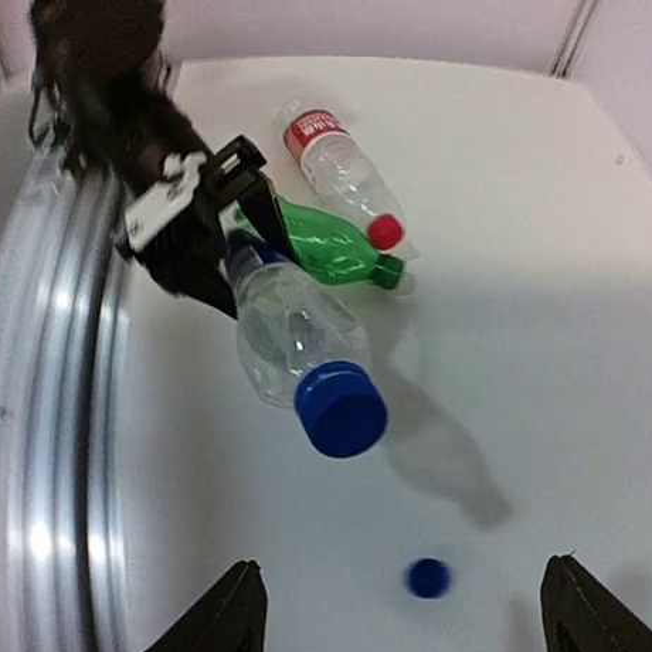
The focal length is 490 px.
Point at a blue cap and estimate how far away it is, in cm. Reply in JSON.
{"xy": [340, 407], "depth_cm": 15.9}
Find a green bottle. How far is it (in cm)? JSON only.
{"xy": [336, 254], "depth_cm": 41.5}
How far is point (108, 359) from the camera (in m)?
0.368
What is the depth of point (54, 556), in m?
0.278
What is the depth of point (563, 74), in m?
0.808
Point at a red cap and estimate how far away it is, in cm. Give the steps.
Location: (384, 233)
Edges: (372, 245), (397, 220)
Size in the image = sqrt((397 - 372)^2 + (245 - 220)^2) = 35 px
True size ≈ 3.3 cm
Distance from the camera = focal length * true size / size in the image = 490 * 3.3 / 35 = 46.2 cm
